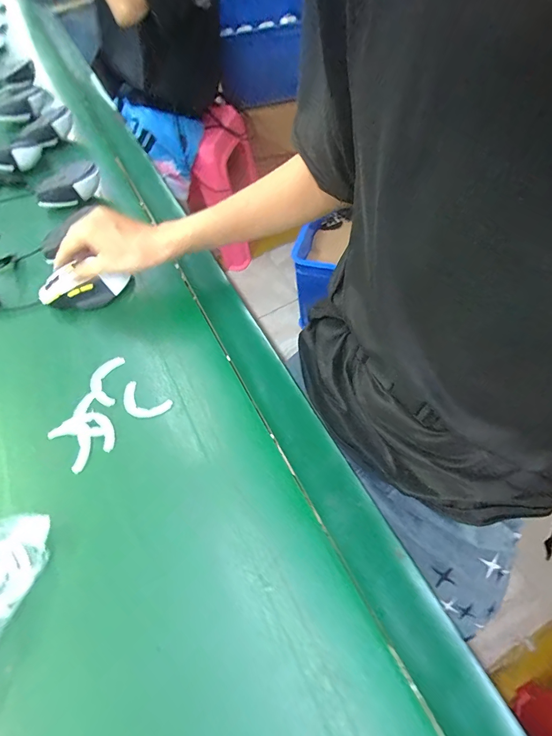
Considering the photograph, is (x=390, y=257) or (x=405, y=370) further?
(x=405, y=370)

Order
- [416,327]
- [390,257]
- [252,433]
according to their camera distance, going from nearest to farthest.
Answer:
[390,257] < [416,327] < [252,433]

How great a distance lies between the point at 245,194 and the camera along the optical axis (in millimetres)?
441

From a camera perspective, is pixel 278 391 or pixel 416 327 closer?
pixel 416 327

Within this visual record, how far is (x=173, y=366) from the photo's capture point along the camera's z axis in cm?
45.1

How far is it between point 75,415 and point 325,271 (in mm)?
818

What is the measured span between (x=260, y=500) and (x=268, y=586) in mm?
76

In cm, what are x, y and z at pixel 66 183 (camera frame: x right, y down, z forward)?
(-34.6, -30.5, 60.3)

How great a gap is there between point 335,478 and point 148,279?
1.248ft

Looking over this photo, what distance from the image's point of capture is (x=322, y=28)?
244mm

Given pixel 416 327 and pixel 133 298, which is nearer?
pixel 416 327

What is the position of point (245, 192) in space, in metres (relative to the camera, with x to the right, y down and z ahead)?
(-0.037, -0.212, 0.440)

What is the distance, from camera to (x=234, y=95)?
1258 mm

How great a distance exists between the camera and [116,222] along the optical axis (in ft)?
1.394

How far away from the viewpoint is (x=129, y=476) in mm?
385

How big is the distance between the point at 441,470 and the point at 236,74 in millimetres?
1429

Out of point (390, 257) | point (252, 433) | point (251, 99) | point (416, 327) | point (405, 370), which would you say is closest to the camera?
point (390, 257)

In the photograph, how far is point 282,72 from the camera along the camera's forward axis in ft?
4.384

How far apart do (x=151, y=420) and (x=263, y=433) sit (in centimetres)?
12.9

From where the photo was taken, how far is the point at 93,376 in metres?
0.446

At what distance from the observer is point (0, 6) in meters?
1.247

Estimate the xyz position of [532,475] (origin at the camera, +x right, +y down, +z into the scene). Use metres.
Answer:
(0.245, 0.103, 0.350)

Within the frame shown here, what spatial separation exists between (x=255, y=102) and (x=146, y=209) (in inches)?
38.08
